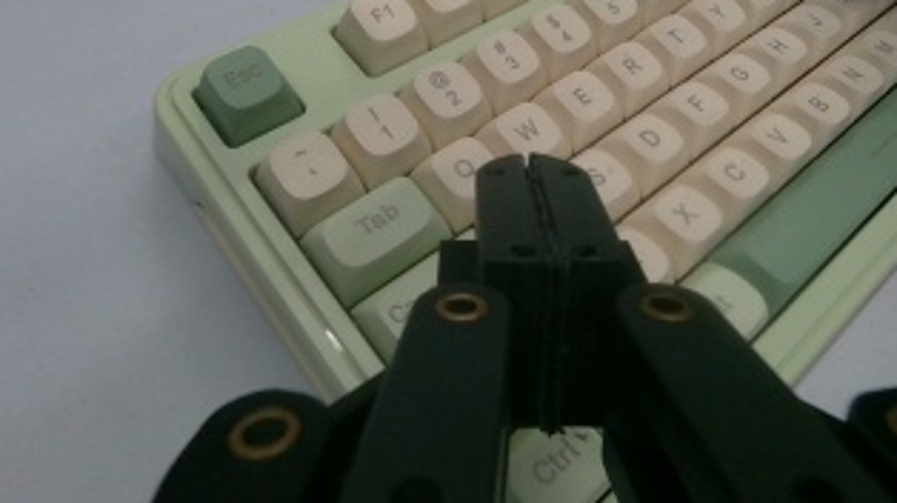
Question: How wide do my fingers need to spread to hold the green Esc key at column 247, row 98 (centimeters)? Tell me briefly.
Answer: About 1.9 cm across.

